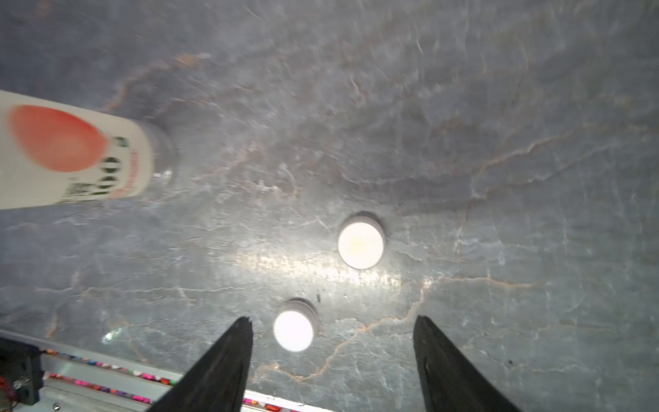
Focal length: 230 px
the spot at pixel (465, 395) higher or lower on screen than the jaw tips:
Lower
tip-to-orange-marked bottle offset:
Left: 0.159 m, then up: 0.048 m, then forward: 0.075 m
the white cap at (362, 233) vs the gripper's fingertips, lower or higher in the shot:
Higher
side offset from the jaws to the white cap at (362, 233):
Right: 0.024 m
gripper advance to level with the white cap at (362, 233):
0.092 m
